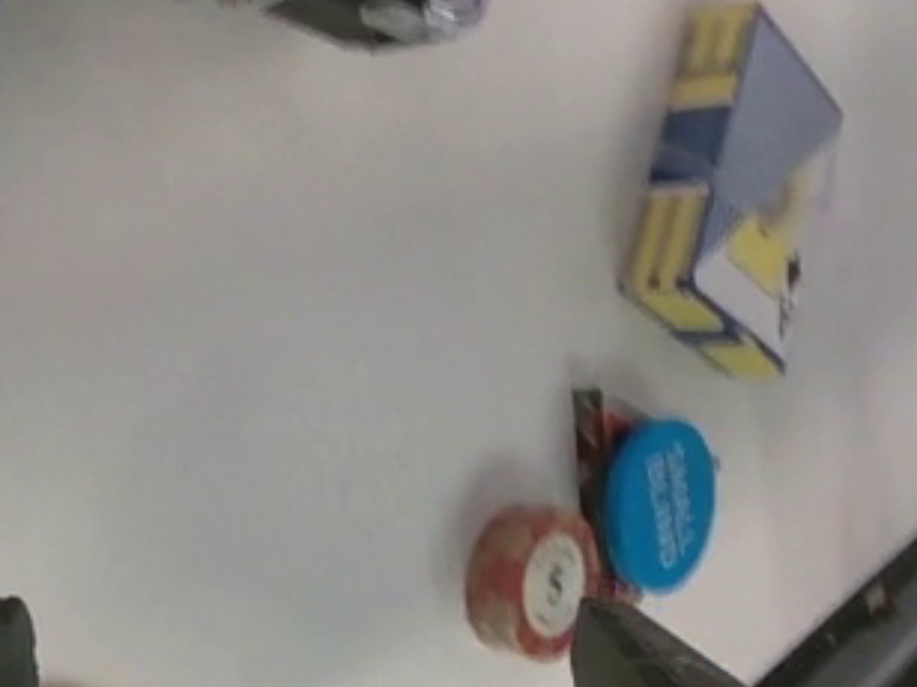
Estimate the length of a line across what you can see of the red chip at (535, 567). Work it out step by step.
Physical size ≈ 3.7 cm
Endpoints: (511, 649), (553, 508)
Size in pixels = √((553 - 511)² + (649 - 508)²) = 147 px
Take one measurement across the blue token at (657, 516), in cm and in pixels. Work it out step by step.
Physical size ≈ 4.8 cm
Endpoints: (652, 589), (666, 419)
Size in pixels = √((666 - 652)² + (589 - 419)²) = 171 px
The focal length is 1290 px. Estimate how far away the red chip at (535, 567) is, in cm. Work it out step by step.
Distance from the camera = focal length · physical size / size in pixels = 1290 · 3.7 / 147 = 32.5 cm
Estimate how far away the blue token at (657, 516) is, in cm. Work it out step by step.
Distance from the camera = focal length · physical size / size in pixels = 1290 · 4.8 / 171 = 36.2 cm
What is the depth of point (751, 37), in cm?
36.3
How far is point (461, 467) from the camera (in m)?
0.324
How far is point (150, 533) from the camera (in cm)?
25.9
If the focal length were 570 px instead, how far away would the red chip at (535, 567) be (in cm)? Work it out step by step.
Distance from the camera = focal length · physical size / size in pixels = 570 · 3.7 / 147 = 14.3 cm
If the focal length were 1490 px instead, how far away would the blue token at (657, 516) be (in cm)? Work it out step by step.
Distance from the camera = focal length · physical size / size in pixels = 1490 · 4.8 / 171 = 41.8 cm
